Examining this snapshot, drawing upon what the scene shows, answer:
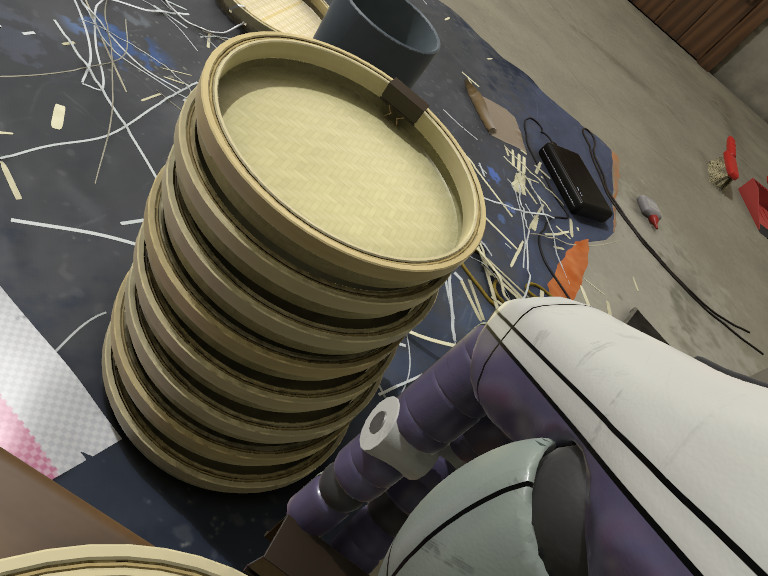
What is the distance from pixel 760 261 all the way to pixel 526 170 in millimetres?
805

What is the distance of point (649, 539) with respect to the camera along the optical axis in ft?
0.199

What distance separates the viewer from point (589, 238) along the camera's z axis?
0.963m

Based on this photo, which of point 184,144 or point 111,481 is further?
point 111,481

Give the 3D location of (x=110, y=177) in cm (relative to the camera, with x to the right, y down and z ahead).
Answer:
(-23.7, -9.6, 50.8)

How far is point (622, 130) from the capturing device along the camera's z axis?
1436mm

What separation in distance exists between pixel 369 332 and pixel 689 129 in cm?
185.7

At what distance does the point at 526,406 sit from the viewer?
0.098 meters

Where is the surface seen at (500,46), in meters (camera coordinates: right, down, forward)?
(0.259, -0.536, 1.305)

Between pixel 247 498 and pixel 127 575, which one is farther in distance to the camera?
pixel 247 498

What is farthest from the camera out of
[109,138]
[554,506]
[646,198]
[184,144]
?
[646,198]

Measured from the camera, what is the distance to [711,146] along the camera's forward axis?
187.0 cm

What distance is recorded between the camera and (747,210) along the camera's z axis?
1.640 metres

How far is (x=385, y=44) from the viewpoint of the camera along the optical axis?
0.525m

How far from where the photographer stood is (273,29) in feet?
2.478

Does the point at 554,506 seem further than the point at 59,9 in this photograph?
No

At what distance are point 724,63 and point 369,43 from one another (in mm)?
2861

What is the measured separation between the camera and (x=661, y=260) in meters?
1.071

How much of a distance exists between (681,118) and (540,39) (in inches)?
25.87

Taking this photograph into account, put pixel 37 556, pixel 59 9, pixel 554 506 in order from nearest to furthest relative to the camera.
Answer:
pixel 554 506
pixel 37 556
pixel 59 9

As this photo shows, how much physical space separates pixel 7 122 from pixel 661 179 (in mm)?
1313

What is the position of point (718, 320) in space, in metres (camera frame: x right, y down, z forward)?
(0.600, 0.058, 1.055)

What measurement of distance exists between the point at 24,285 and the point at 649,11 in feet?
9.852
